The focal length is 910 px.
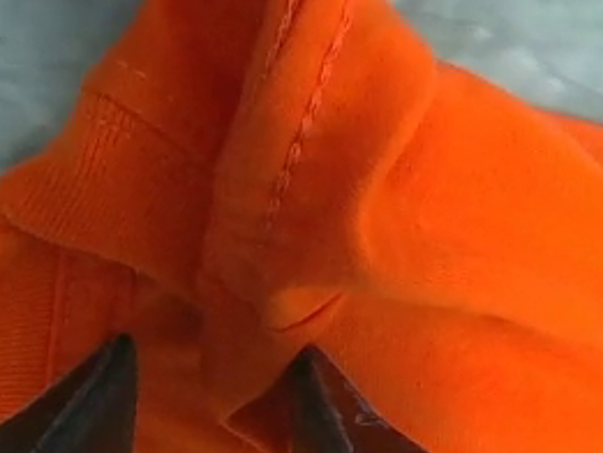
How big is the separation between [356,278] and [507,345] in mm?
38

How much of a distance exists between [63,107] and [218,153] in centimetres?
2.4

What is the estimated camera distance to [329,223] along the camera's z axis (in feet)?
0.442

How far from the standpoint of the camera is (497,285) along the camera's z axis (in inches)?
5.98

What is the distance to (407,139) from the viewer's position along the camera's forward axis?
0.450ft

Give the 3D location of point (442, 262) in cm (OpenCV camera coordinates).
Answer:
(2.2, 0.6, 14.6)

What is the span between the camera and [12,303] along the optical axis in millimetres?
135

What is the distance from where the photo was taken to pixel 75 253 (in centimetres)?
13.5

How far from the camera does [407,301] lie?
0.492 ft

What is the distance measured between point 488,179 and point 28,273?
0.074 meters

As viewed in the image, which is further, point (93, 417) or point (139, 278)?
point (139, 278)

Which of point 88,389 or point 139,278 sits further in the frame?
point 139,278

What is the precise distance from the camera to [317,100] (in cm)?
13.0

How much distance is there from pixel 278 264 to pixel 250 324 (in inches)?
0.43

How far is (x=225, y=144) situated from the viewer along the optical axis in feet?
0.427

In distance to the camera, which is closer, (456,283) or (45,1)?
(45,1)

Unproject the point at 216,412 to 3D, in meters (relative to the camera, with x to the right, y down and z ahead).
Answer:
(-0.014, 0.030, 0.146)

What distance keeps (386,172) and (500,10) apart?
0.035 metres

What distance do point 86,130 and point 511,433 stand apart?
3.74 inches

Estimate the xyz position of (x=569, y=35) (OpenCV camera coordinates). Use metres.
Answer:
(0.044, -0.032, 0.154)

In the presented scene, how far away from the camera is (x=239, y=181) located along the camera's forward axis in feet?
0.429
